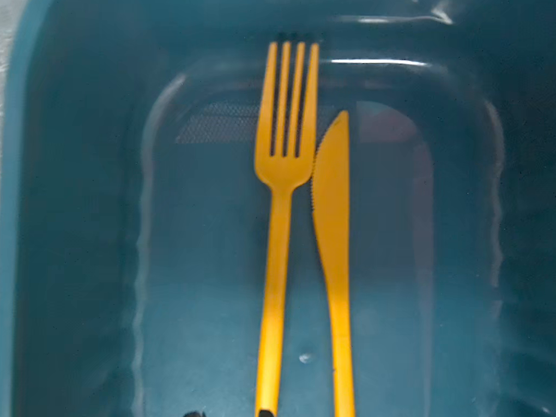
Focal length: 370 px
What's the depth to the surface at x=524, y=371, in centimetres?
13.6
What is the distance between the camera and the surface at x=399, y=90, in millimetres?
148
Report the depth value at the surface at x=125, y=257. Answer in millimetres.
132
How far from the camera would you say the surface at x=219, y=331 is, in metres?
0.142
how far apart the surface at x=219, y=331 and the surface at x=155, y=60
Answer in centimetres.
9.8
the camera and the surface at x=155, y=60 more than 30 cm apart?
no
